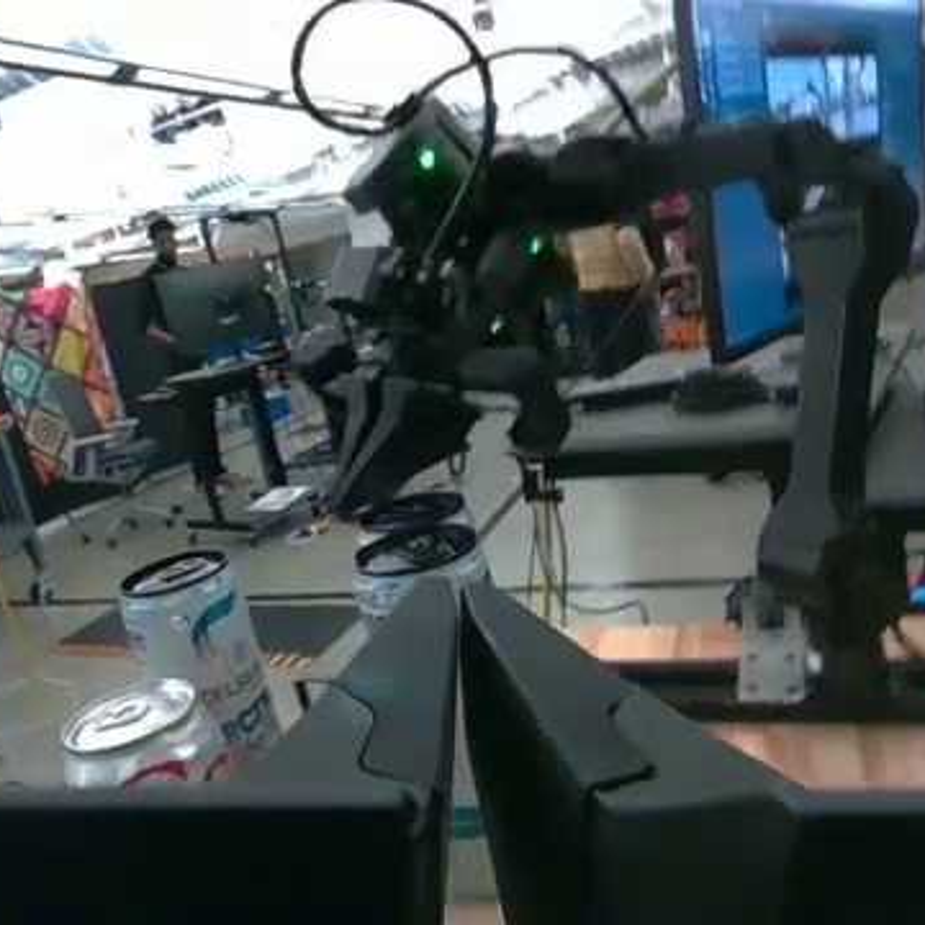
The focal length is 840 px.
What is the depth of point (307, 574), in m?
3.73
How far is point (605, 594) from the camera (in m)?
3.00
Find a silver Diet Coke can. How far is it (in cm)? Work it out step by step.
Pixel: (142, 741)
Endpoints: (62, 736), (219, 729)
Size in pixels = √((219 − 62)² + (736 − 729)²) = 157 px
Physical size ≈ 6.1 cm
Depth = focal length × physical size / size in pixels = 840 × 6.1 / 157 = 32.6 cm
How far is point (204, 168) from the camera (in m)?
5.13
